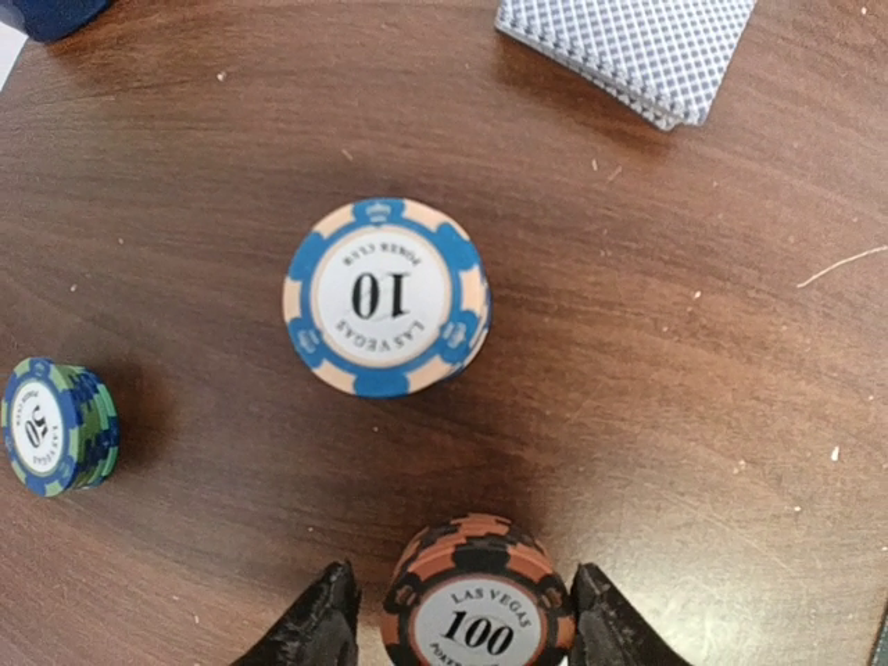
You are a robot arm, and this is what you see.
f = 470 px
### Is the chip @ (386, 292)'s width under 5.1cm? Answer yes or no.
yes

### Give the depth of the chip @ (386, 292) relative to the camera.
I'd say 8.9cm.

